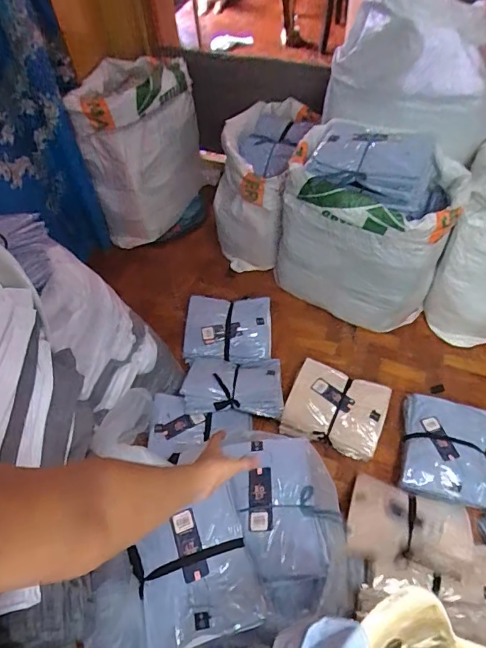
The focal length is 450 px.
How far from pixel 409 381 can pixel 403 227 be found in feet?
1.702

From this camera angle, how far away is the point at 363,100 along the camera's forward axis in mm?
1121

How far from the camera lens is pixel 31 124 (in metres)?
1.367

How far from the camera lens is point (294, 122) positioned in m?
1.487

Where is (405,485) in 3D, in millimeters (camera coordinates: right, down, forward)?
(401, 396, 1100)

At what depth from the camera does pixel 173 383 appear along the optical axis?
4.298 feet

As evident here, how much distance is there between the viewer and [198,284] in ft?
5.192

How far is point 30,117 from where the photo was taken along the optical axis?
1338 millimetres

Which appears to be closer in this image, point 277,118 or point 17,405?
point 17,405

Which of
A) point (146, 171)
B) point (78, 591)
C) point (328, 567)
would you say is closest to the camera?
point (78, 591)

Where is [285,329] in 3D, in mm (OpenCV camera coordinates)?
(138, 19, 1454)

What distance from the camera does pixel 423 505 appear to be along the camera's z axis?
104.1cm

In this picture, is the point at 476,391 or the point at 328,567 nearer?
the point at 328,567

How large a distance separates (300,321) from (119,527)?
44.73 inches

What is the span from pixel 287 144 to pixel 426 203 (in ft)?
1.657

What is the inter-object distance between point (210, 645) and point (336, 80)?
4.309 ft

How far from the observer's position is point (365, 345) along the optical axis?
1.395 meters

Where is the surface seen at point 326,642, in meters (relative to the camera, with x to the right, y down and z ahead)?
(0.066, 0.254, 0.357)

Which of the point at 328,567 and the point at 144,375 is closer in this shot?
the point at 328,567

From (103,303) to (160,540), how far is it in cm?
57.2

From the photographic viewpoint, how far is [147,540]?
33.31 inches

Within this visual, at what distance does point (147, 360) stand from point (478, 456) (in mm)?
893

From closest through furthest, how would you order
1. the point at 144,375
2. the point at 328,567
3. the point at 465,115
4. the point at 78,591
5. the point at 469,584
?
the point at 78,591
the point at 328,567
the point at 469,584
the point at 465,115
the point at 144,375
